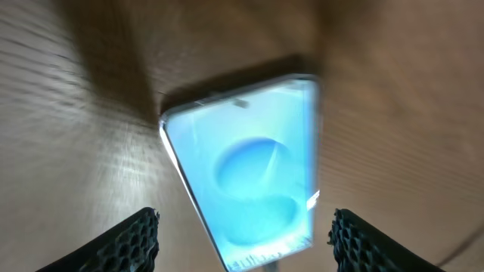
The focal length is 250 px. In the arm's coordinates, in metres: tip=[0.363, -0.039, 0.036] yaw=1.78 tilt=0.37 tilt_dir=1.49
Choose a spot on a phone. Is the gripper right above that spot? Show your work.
Phone: pixel (239, 134)
Spot straight below the gripper: (215, 164)
Offset right in the image ~ 0.013 m
Offset up in the image ~ 0.016 m
Image right, in the arm's axes = (cos(yaw), sin(yaw)) = (cos(1.78), sin(1.78)) = (-0.208, 0.978)
Image up, in the arm's axes = (-sin(yaw), cos(yaw)) = (-0.978, -0.208)
Move = offset right * image right + offset up * image up = 0.013 * (-0.208, 0.978) + 0.016 * (-0.978, -0.208) = (-0.018, 0.009) m
Goal = tip + move = (0.363, -0.039) + (-0.018, 0.009) = (0.345, -0.030) m
Length of the move = sqrt((-0.018)**2 + 0.009**2) = 0.02012 m
Lined up (within 0.02 m)? 0.02012 >= 0.02, so no
